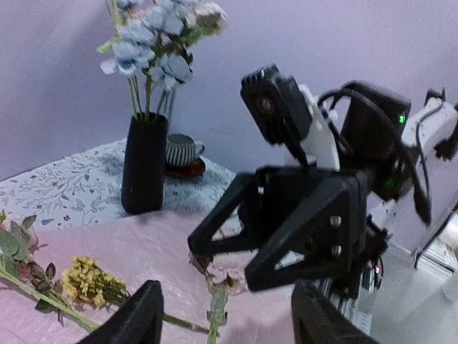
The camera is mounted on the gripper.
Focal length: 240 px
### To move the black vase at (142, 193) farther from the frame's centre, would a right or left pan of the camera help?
Right

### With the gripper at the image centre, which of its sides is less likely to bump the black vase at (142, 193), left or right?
Right

